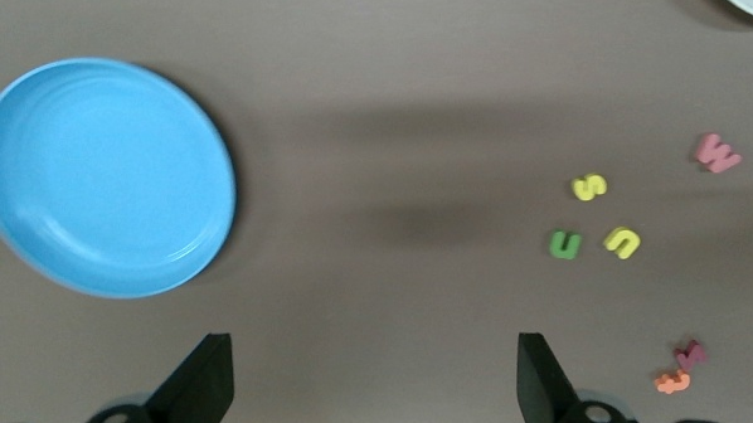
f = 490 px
[request] Up or down from the gripper's aim in the wrist cam: how far to the blue plate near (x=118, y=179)?
[reply] Up 25 mm
[request] How far into the scene is the blue plate, counting from the camera?
[reply] 400 mm
[request] Is the tool tip left of the blue plate?
[reply] Nope
